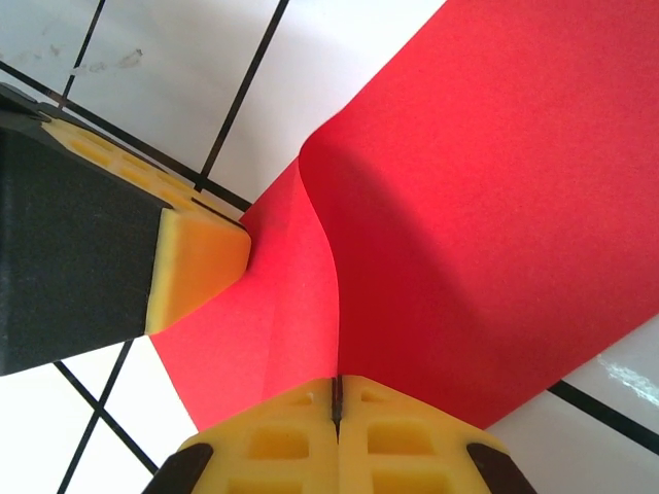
point (529, 332) depth (from camera) ... 99 millimetres
point (594, 205) z distance from camera ... 96 millimetres
viewer distance to point (356, 195) ... 121 millimetres
distance from point (649, 277) to point (356, 195) ... 74 millimetres
point (604, 289) distance from lens ... 94 millimetres
